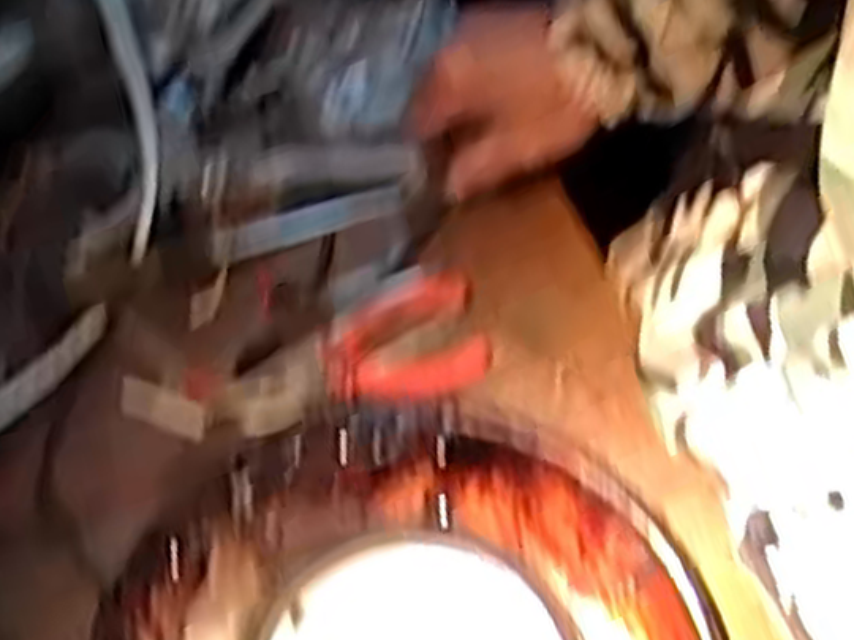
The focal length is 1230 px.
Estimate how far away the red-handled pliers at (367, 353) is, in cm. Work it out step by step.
Edge pixels: (210, 426), (474, 330)
Actual size across the line of sight ≈ 14.8 cm
Size in the image = √((474 - 210)² + (426 - 330)²) = 281 px
Depth = focal length × actual size / size in the image = 1230 × 14.8 / 281 = 64.8 cm
